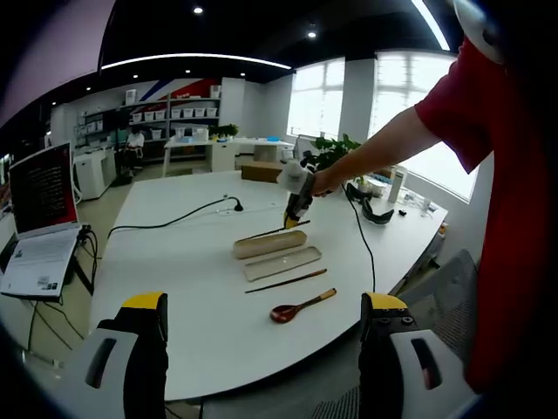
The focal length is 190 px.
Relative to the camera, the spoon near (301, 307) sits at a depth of 0.4 m.
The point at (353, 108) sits 2.7 m from the camera.
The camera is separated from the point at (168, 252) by 0.5 m.
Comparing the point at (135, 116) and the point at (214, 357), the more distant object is the point at (135, 116).
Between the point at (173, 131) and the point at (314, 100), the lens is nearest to the point at (314, 100).
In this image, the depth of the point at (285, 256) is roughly 0.5 m.
